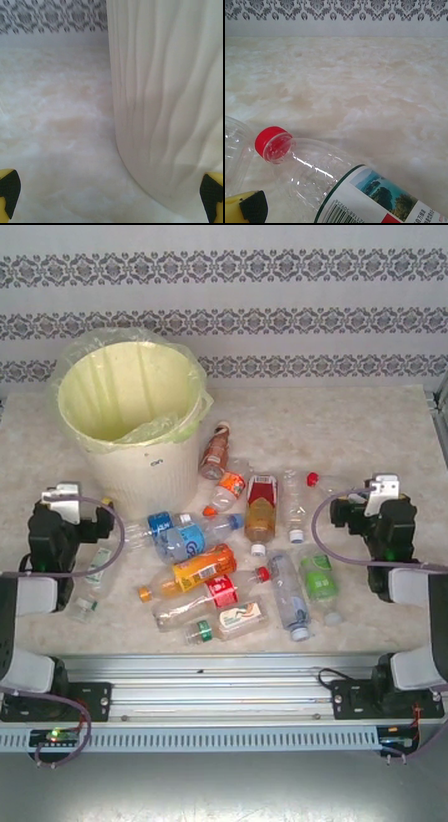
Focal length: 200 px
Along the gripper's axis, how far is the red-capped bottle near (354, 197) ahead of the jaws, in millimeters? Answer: Approximately 26 mm
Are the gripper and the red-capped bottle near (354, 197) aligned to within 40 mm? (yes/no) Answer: Yes
